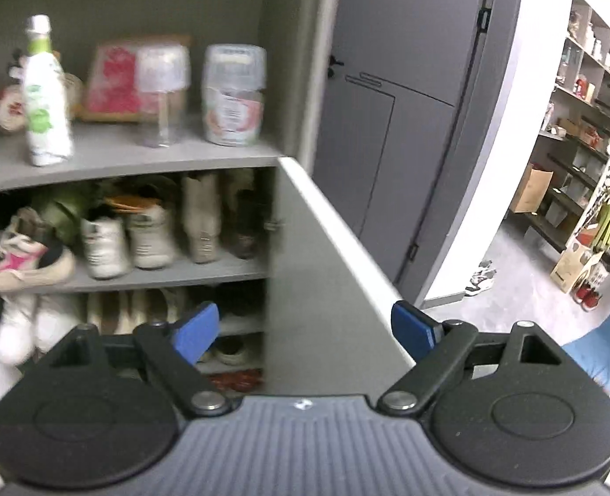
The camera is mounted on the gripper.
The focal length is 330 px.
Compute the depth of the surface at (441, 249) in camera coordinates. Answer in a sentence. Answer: The distance from the camera to the surface at (441, 249) is 128.5 centimeters.
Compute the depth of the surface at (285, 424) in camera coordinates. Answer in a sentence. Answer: The distance from the camera to the surface at (285, 424) is 5.3 centimeters.
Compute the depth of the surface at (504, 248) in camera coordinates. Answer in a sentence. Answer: The distance from the camera to the surface at (504, 248) is 203.1 centimeters.
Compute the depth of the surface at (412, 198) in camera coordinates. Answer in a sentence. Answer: The distance from the camera to the surface at (412, 198) is 133.2 centimeters.
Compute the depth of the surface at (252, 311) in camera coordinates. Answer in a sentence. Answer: The distance from the camera to the surface at (252, 311) is 72.4 centimeters.
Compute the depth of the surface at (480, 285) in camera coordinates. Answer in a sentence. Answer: The distance from the camera to the surface at (480, 285) is 166.8 centimeters.
